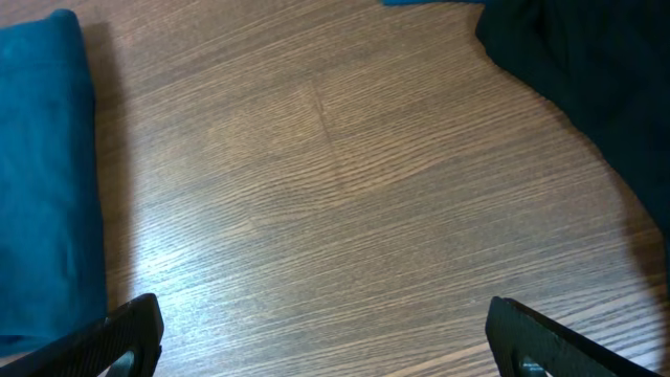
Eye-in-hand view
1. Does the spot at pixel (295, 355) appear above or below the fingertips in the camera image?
Below.
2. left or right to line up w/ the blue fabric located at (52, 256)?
Left.
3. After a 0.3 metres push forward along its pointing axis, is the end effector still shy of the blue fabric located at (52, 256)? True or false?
False.
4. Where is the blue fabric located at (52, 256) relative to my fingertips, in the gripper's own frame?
Left by 0.204 metres, down by 0.076 metres, forward by 0.129 metres.
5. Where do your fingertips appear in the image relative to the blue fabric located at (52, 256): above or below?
Below.
